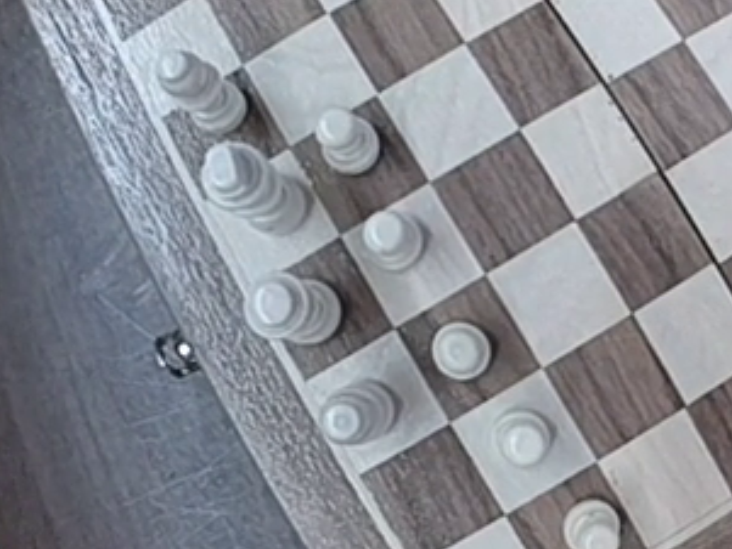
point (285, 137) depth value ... 24.0 cm.
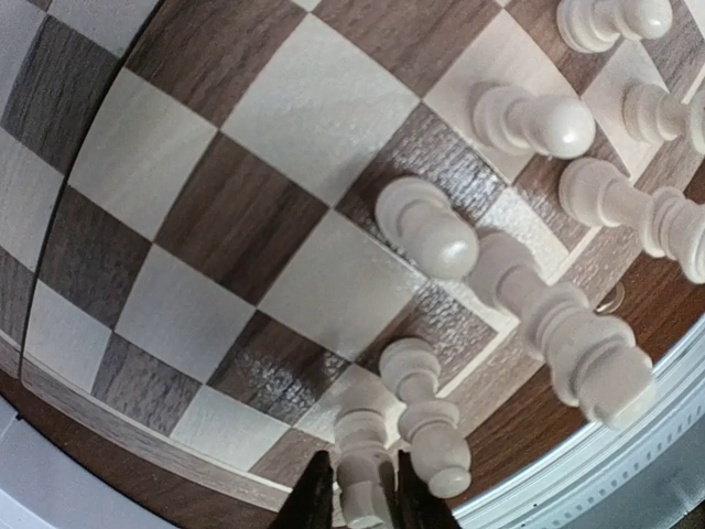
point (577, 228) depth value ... 9.0 cm.
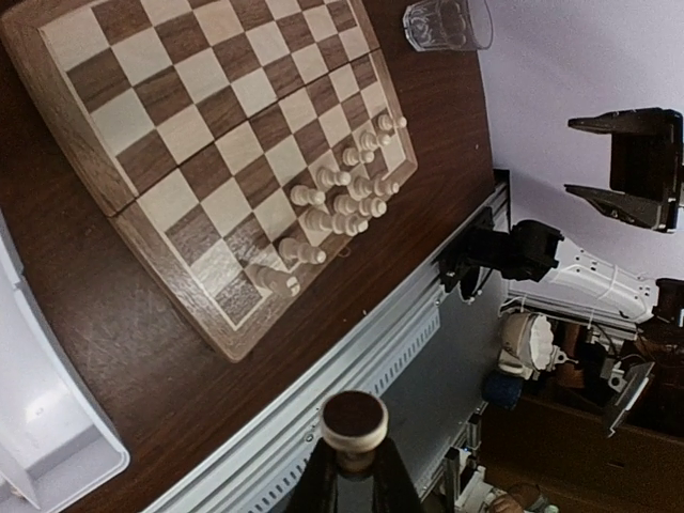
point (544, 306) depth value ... 75.7 cm.
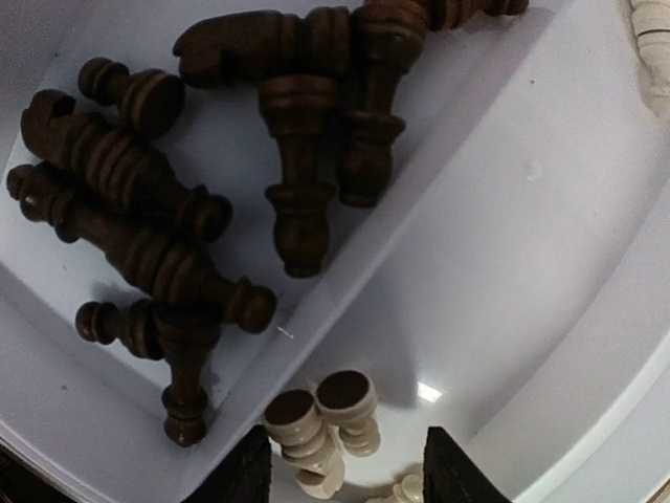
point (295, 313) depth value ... 8.8 cm.
